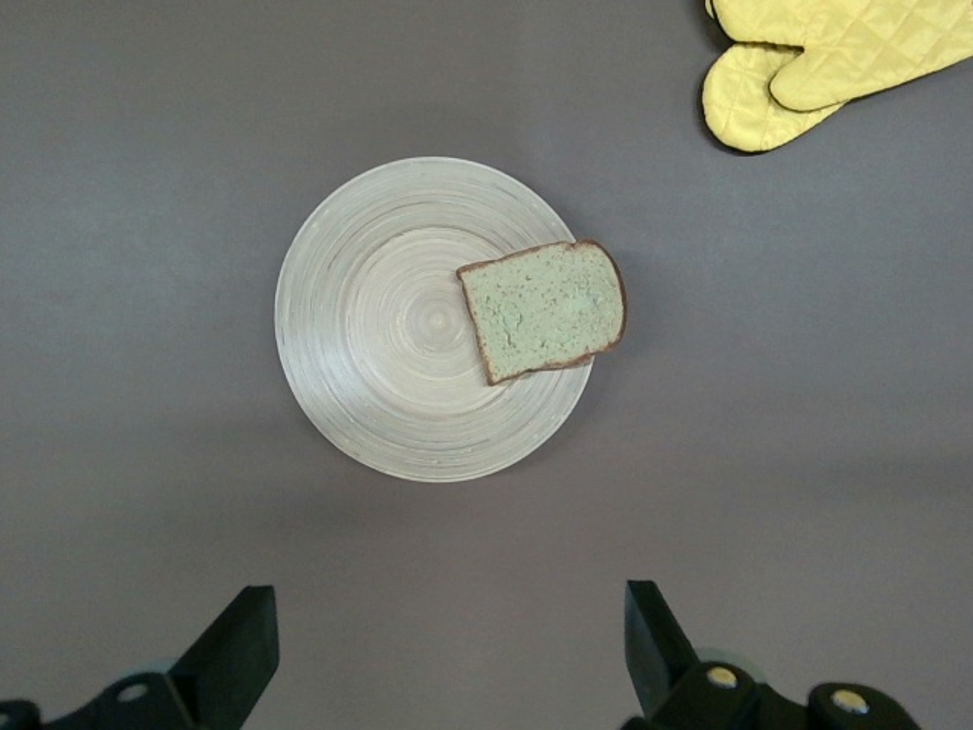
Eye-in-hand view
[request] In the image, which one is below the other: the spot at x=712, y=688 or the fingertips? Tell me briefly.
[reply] The spot at x=712, y=688 appears below the fingertips in the image.
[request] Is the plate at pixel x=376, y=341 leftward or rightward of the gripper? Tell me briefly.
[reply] It's left for the plate.
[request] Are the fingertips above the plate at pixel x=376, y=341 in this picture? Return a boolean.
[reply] False.
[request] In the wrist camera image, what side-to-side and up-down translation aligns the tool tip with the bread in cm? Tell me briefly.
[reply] 5.8 cm to the right and 9.0 cm up, roughly.
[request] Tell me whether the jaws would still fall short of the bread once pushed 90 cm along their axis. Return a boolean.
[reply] false
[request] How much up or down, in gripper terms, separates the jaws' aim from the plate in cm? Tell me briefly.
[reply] 5.5 cm up.
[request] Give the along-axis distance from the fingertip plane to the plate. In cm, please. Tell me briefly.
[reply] Roughly 42.4 cm.
